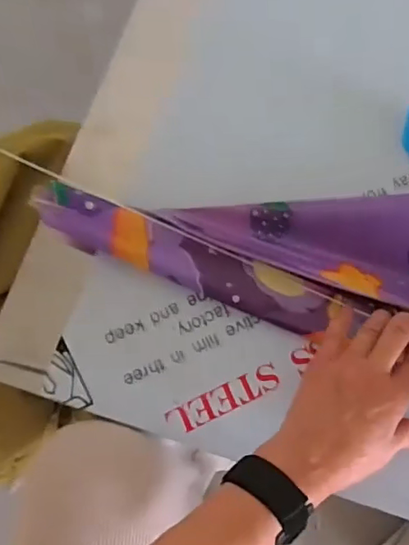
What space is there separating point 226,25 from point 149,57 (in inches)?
3.03

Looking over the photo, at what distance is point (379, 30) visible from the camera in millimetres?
533

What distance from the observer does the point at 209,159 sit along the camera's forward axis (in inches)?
20.86

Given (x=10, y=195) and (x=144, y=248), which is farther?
(x=10, y=195)

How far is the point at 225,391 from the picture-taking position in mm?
448

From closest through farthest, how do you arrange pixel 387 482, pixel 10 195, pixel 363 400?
pixel 363 400 → pixel 387 482 → pixel 10 195

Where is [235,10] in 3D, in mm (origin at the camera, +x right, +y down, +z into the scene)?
(33, -230, 543)

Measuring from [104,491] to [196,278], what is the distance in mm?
178

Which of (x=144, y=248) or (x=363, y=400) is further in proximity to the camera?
(x=144, y=248)

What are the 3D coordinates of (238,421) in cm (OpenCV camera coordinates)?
(2.8, 12.2, 44.1)

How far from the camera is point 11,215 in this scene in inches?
22.24

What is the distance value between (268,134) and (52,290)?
0.24 metres

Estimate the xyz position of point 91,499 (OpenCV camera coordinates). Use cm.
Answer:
(-8.0, 16.4, 39.5)

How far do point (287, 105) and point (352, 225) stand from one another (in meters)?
0.14

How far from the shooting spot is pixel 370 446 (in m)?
0.36

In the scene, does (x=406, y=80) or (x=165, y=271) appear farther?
(x=406, y=80)

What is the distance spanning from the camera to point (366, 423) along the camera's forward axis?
0.37 meters

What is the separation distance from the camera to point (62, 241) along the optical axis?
19.29 inches

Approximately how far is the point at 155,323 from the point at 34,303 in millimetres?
96

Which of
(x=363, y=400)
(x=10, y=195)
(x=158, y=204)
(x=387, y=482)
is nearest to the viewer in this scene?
(x=363, y=400)

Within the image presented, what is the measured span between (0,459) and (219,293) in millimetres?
283

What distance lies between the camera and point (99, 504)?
1.297ft

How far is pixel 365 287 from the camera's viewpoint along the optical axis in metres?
0.44
